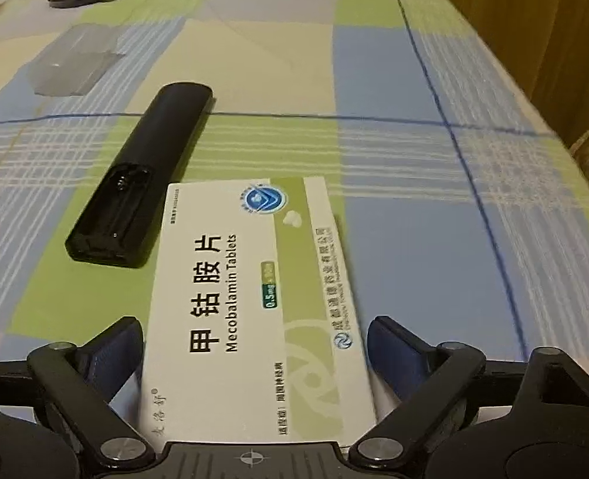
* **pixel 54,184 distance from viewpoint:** 22.5cm.
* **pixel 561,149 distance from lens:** 26.3cm.
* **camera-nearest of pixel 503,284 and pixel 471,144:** Pixel 503,284.
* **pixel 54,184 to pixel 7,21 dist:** 40.4cm.
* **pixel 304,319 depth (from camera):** 13.1cm.
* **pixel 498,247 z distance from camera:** 20.2cm.
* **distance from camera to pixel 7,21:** 43.3cm.
